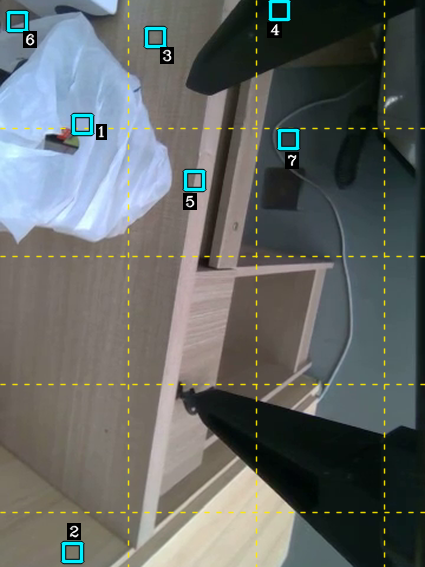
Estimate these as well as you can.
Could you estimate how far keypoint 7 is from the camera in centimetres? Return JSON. {"value_cm": 103.9}
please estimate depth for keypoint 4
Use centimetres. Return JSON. {"value_cm": 8.8}
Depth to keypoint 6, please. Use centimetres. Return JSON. {"value_cm": 52.6}
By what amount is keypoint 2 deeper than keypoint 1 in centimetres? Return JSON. {"value_cm": 10.5}
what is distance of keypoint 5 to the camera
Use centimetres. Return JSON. {"value_cm": 38.0}
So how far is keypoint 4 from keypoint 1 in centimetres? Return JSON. {"value_cm": 27.3}
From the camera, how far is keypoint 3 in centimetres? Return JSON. {"value_cm": 39.9}
